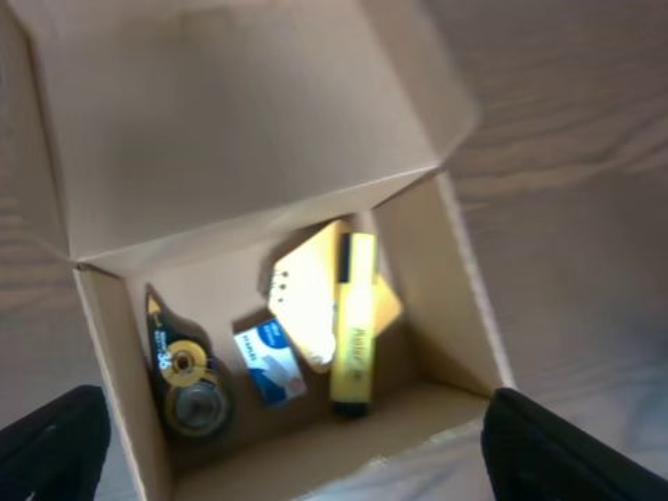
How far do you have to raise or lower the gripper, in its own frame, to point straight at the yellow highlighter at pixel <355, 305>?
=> down by 8.8 cm
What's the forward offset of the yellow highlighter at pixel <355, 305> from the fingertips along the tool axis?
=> 17.7 cm
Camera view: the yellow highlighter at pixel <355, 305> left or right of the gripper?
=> right
